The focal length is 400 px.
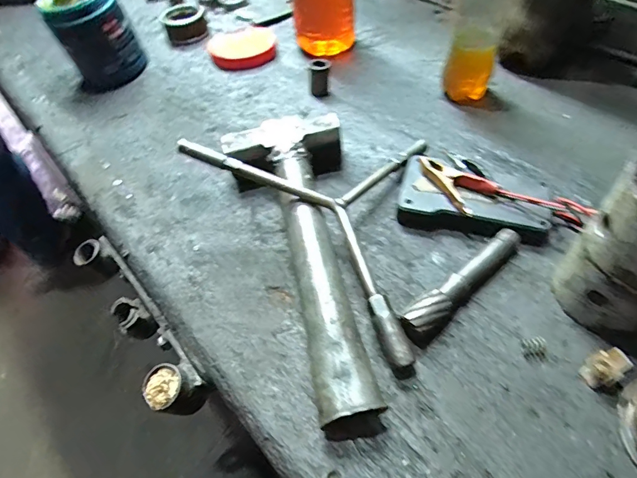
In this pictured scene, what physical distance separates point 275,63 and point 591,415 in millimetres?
497

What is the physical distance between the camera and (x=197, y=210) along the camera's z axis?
1.252 ft

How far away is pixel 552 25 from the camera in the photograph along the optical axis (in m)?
0.445

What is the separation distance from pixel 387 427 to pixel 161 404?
0.150m

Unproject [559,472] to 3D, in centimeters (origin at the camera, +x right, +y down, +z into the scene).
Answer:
(13.6, 13.1, 22.7)

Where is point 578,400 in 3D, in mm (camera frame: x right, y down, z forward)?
(160, 99, 248)

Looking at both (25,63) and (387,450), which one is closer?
(387,450)

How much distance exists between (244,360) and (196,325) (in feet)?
0.160

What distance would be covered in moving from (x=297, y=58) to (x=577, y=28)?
1.083 feet

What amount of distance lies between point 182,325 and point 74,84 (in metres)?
0.441

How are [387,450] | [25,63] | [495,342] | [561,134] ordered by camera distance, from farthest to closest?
[25,63]
[561,134]
[495,342]
[387,450]

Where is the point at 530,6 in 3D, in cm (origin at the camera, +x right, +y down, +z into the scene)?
(22.8, -24.9, 43.3)

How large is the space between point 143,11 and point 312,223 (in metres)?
0.585

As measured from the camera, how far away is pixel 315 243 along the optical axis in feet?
0.973

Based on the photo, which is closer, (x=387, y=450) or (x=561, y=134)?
(x=387, y=450)

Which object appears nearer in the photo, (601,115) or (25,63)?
(601,115)

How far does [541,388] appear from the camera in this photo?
0.255m

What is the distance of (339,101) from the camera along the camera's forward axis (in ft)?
1.535

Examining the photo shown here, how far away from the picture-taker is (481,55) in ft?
1.359

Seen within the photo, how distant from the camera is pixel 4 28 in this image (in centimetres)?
65.2

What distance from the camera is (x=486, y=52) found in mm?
412

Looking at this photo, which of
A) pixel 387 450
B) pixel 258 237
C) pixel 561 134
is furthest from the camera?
pixel 561 134

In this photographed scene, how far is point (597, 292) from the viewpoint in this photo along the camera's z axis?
0.830ft
